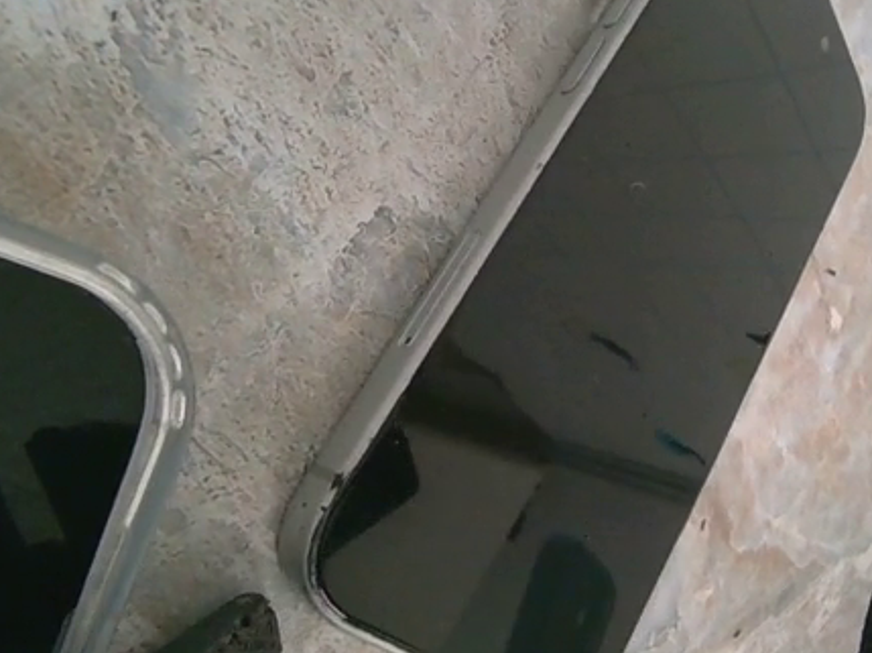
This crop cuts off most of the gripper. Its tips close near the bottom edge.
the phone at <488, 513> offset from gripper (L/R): 0.011 m to the left
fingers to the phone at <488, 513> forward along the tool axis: 0.021 m
